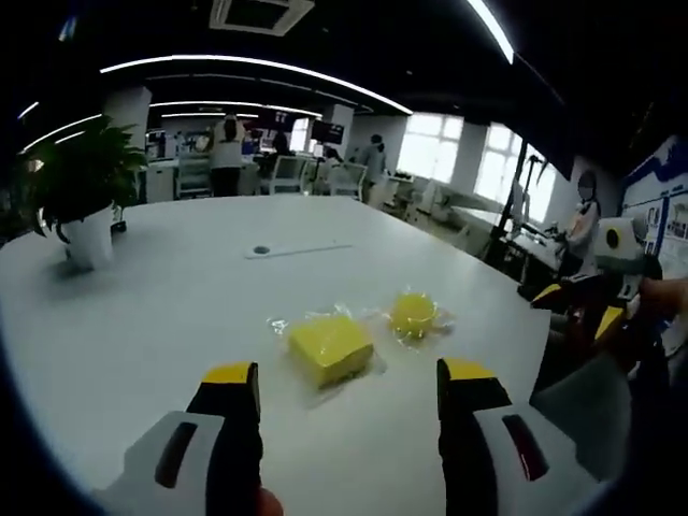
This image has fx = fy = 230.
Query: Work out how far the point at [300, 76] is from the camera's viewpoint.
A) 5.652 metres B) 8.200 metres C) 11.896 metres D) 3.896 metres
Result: D
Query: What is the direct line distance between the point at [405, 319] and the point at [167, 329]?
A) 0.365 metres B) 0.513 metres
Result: A
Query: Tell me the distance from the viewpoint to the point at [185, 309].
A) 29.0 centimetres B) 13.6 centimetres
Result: A
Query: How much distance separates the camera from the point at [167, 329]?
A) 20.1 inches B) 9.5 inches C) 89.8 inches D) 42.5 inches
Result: B
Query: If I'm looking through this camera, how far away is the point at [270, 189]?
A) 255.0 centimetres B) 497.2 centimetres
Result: A
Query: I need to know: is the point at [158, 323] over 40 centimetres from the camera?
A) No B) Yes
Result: A
